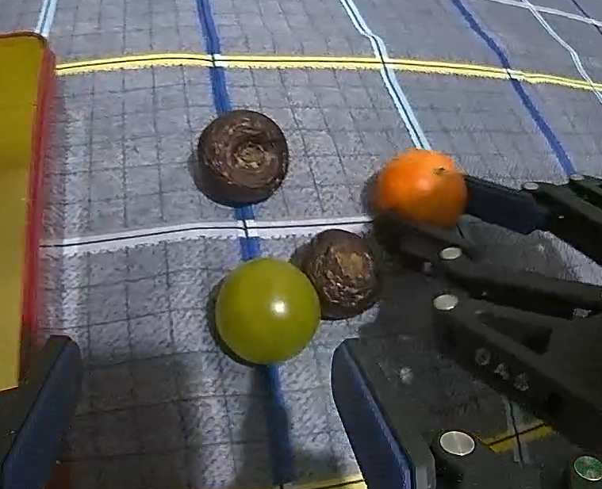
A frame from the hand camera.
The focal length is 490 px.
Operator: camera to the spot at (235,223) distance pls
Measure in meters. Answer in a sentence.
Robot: The picture puts the spot at (235,223) at a depth of 0.206 m.
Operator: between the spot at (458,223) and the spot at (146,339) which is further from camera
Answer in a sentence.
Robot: Comparing how far the spot at (458,223) and the spot at (146,339) are from the camera, the farther is the spot at (458,223).
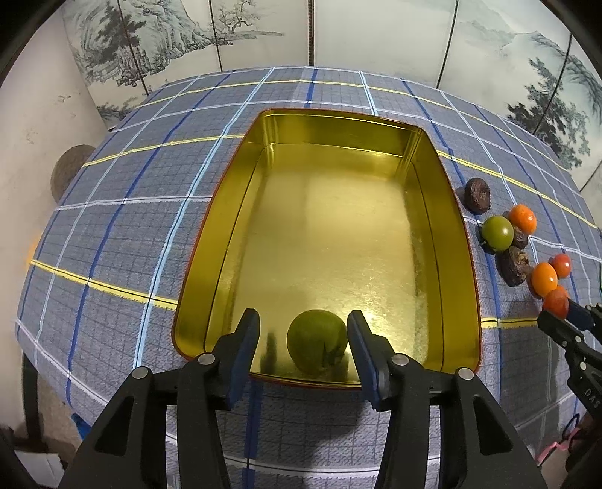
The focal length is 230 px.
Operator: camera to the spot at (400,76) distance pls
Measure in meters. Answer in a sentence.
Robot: The picture puts the spot at (400,76) at a depth of 0.618 m.
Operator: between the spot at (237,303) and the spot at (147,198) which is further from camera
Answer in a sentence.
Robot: Comparing how far the spot at (237,303) and the spot at (147,198) are from the camera, the farther is the spot at (147,198).
